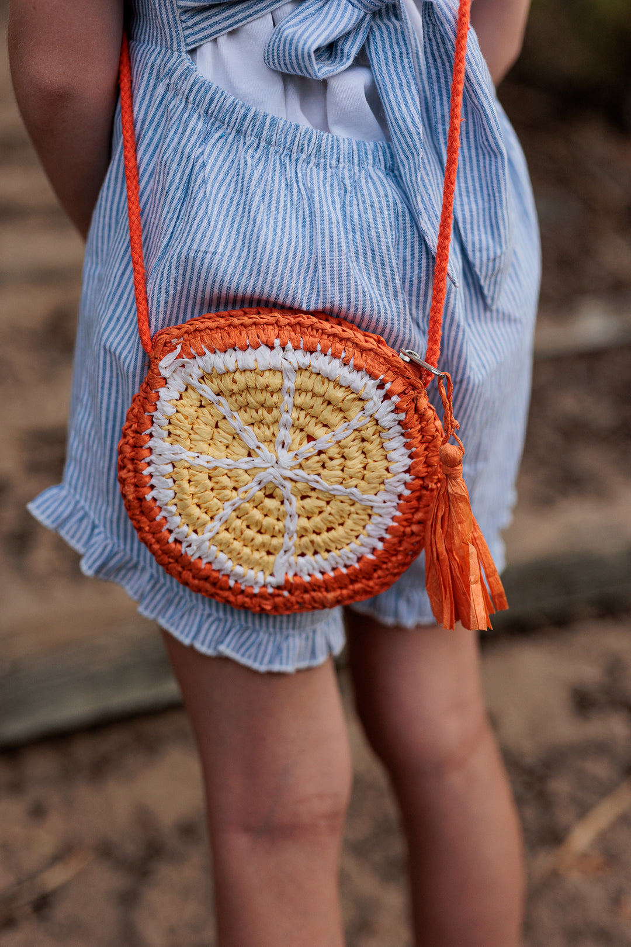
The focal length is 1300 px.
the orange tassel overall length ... 12.1 centimetres
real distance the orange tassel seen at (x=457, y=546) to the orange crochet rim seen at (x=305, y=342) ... 12.4 centimetres
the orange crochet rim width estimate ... 14.9 centimetres
